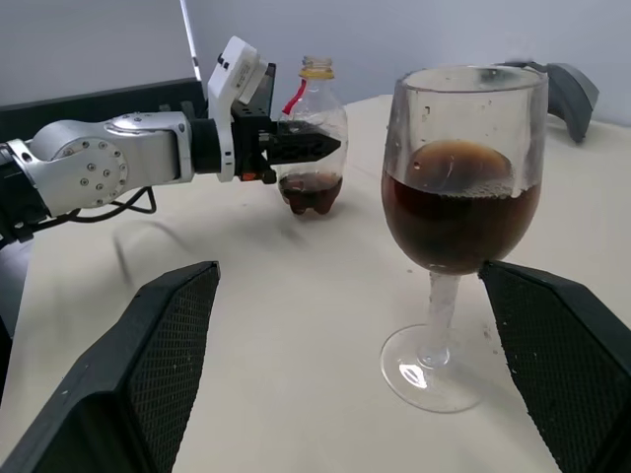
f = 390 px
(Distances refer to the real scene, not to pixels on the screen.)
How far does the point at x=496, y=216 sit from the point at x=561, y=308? roughly 8.7 cm
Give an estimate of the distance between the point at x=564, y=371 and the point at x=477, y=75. 12.3 cm
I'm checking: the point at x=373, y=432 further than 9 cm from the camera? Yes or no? Yes
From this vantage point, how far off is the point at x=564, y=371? It's roughly 7.0 cm from the lens.
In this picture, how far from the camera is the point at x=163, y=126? It's 31.5 cm away.
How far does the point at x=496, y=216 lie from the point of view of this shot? 15.2 cm, roughly.
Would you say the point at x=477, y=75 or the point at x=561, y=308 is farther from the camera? the point at x=477, y=75
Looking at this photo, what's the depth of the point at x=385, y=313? 28.0 cm or so.
